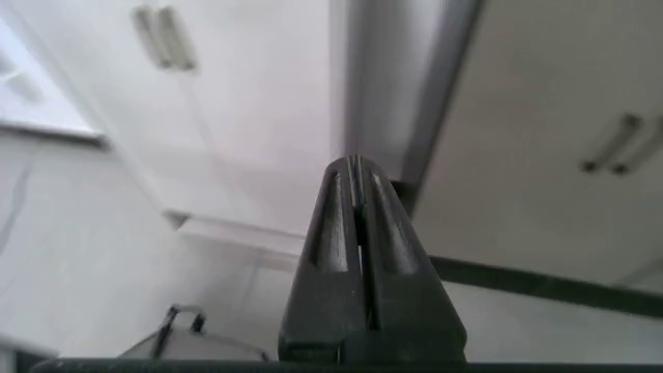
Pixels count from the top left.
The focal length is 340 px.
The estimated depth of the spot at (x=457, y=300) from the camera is 89.7 cm.
